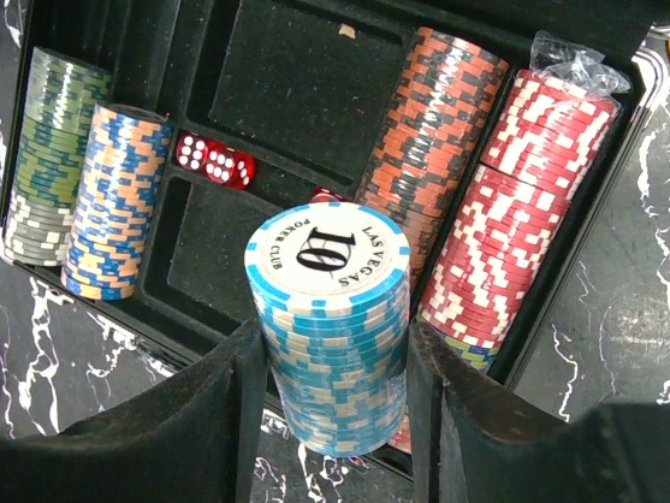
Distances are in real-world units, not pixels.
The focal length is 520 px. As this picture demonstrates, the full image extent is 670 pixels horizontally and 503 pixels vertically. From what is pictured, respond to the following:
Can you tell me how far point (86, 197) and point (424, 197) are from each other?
0.563ft

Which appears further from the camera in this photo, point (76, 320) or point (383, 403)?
point (76, 320)

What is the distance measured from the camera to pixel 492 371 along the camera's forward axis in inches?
8.85

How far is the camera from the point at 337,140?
257 mm

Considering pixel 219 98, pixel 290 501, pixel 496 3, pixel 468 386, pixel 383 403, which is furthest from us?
pixel 290 501

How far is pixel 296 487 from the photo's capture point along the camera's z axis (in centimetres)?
30.6

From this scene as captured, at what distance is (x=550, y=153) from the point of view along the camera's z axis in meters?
0.19

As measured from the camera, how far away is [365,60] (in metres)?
0.25

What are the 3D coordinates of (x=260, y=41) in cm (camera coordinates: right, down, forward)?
(-3.6, -10.4, 26.4)

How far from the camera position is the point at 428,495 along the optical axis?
0.10 m

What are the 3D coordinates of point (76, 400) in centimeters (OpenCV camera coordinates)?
(-17.7, 10.2, 36.2)

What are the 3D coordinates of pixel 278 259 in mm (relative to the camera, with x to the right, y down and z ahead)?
(-13, 2, 125)

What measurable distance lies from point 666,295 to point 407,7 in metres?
0.16

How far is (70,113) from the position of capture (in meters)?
0.27

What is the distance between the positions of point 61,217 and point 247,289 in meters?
0.11

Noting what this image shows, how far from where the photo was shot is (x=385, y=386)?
0.452 feet

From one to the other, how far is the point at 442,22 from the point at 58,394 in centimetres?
34.2

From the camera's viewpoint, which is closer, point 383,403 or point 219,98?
point 383,403

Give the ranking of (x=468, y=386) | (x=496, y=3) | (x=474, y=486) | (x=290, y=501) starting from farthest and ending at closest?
(x=290, y=501), (x=496, y=3), (x=468, y=386), (x=474, y=486)

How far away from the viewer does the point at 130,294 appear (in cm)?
29.2

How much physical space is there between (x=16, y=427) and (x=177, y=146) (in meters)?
0.27

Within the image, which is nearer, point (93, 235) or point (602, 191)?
point (602, 191)

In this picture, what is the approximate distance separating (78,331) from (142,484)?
324 mm
